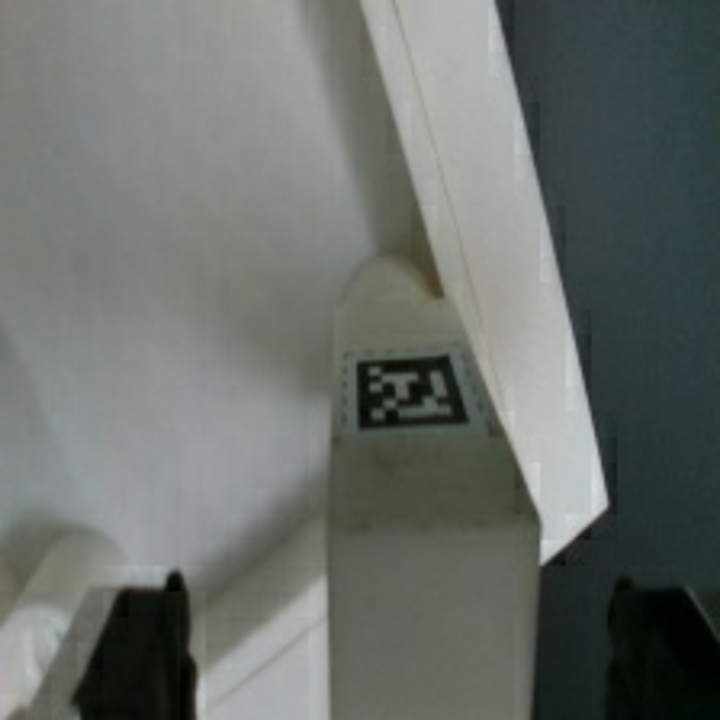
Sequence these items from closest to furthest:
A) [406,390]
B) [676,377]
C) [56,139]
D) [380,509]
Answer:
[380,509] < [406,390] < [56,139] < [676,377]

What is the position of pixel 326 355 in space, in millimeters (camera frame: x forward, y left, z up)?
(163, 13, 0)

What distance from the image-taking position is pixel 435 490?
3.14 inches

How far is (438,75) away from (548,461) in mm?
67

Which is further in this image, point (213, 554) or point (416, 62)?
point (213, 554)

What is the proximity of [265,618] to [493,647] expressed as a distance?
3.71 inches

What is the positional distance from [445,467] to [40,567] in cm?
15.3

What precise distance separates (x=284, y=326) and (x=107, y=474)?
6.6cm

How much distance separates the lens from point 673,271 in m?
0.163

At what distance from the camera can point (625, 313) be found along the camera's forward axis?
16.6cm

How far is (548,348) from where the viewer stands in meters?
0.136

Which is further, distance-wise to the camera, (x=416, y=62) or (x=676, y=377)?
(x=676, y=377)

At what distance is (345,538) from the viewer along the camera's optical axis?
0.074m

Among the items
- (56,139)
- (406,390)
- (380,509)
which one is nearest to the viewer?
(380,509)

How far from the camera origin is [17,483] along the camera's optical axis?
0.552 ft

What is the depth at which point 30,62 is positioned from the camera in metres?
0.144

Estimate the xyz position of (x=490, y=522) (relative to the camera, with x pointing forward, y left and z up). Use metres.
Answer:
(0.074, -0.018, -0.014)

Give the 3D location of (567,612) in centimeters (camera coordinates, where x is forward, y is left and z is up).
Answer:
(18.6, -7.4, -5.3)

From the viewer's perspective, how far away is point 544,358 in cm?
13.6

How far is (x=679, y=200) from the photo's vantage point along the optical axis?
0.159 metres

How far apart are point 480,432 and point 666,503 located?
12.5cm

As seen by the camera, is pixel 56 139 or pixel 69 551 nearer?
pixel 56 139

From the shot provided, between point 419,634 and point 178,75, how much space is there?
0.378ft
